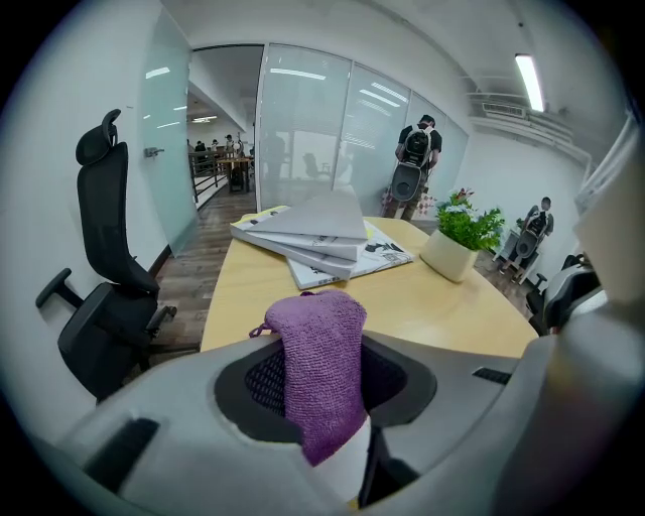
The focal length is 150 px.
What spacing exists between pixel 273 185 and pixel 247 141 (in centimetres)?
472.8

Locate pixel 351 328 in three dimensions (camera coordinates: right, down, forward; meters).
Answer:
(0.018, 0.044, 0.087)

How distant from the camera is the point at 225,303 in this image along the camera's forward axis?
16.7 centimetres

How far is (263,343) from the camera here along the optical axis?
75mm

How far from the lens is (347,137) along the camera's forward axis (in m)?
1.83

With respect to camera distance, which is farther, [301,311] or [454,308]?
[454,308]

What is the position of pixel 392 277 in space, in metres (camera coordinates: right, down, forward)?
(0.127, 0.039, 0.256)

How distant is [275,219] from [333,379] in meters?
0.25

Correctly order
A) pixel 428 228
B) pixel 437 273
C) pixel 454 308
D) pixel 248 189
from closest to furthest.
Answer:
pixel 454 308 < pixel 437 273 < pixel 428 228 < pixel 248 189

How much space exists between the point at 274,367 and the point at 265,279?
0.510 ft

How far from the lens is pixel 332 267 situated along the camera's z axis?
0.22m

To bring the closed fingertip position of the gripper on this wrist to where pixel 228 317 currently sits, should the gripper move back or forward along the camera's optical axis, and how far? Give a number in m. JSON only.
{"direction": "forward", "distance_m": 0.043}

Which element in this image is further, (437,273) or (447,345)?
(437,273)

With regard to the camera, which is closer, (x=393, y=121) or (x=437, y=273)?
(x=437, y=273)

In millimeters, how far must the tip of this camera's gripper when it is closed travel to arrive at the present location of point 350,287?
118

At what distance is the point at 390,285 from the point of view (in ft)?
0.78

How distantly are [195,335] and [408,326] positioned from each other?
3.658ft

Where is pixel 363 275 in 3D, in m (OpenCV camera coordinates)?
(0.071, 0.034, 0.251)

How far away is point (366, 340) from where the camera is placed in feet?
0.28

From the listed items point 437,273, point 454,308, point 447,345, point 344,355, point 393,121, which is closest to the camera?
point 344,355

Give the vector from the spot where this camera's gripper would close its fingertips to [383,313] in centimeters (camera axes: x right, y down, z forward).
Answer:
(7.5, 2.5, 7.9)

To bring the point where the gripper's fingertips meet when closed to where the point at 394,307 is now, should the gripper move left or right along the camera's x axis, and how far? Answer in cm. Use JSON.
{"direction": "right", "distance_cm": 9.6}

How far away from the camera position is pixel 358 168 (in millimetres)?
2150

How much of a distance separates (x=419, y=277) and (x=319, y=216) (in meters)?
0.22

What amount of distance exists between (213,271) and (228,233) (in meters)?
0.70

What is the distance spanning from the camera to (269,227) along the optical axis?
26.5 cm

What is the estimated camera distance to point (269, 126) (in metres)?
1.47
